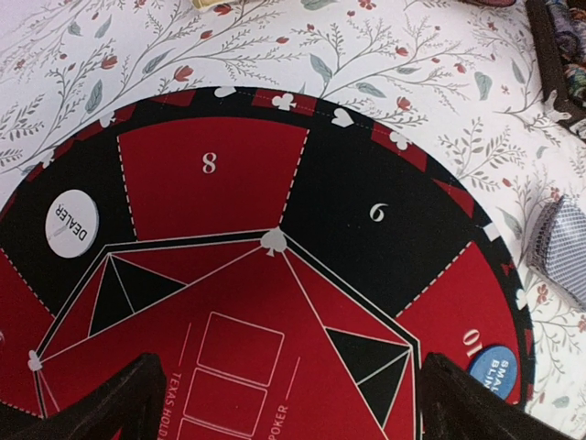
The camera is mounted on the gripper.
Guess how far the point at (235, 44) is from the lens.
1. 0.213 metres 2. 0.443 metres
1
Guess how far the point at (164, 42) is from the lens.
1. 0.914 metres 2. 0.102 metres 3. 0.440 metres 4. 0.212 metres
4
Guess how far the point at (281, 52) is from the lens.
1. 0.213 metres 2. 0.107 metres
1
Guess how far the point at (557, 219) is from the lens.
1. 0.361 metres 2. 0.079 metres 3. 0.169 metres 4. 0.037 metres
3
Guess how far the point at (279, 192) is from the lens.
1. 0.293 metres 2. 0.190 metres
2
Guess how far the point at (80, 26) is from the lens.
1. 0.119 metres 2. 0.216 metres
2
